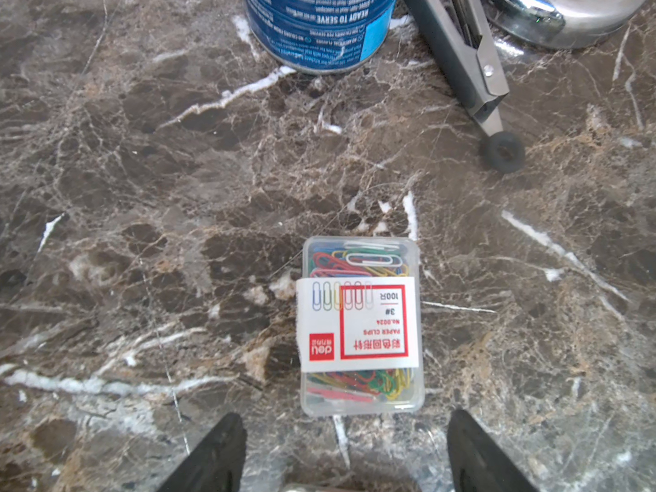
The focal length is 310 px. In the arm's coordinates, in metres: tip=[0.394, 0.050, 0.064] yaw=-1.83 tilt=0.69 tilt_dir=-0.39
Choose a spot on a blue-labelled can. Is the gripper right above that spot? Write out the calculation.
Blue-labelled can: pixel (316, 22)
Spot straight below the gripper: (340, 406)
Gap right in the picture: about -0.015 m
Gap up in the picture: about 0.156 m
Picture right, in the arm's axes = (cos(yaw), sin(yaw)) = (cos(-1.83), sin(-1.83)) = (-0.256, -0.967)
Picture up, in the arm's axes = (-sin(yaw), cos(yaw)) = (0.967, -0.256)
Move = gap right * picture right + gap up * picture up = -0.015 * (-0.256, -0.967) + 0.156 * (0.967, -0.256) = (0.155, -0.025) m
Target = tip + move = (0.394, 0.050) + (0.155, -0.025) = (0.549, 0.025) m
Length of the move = sqrt(0.155^2 + (-0.025)^2) = 0.157 m
Lined up (within 0.02 m)? 0.157 >= 0.02, so no
